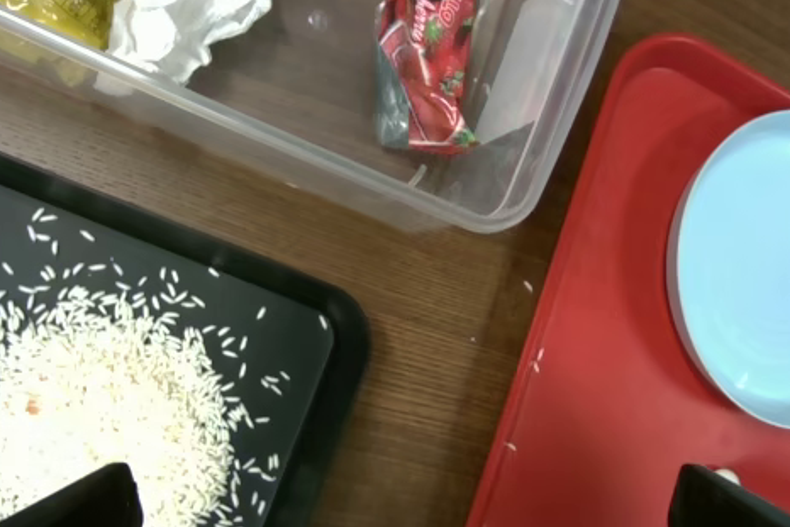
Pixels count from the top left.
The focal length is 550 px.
- the white tissue at x=168, y=24 offset above or below gripper aim (wrist camera): up 7.5 cm
- the red tray at x=614, y=416 left/right of gripper: right
- fingertip-to-red wrapper at x=426, y=17 distance: 22.2 cm
- the white tissue at x=168, y=24 distance from viewpoint: 21.2 cm
- hand lateral shift for the white tissue at x=168, y=24: left 9.3 cm
